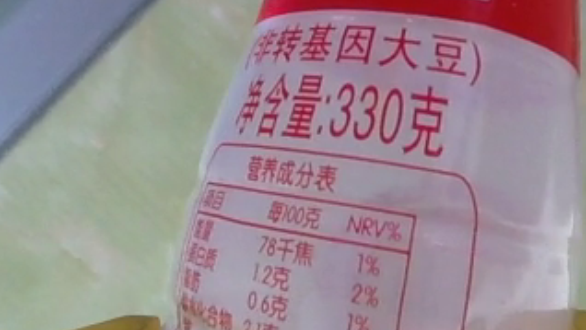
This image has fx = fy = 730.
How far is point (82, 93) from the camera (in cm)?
16.4
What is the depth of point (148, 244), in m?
0.16
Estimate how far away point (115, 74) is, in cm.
16.5
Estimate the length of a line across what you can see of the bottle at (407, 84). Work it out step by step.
Actual span ≈ 3.8 cm
Opposite edges: (241, 67), (576, 102)
Span in pixels = sqrt((576 - 241)^2 + (102 - 67)^2) = 337 px
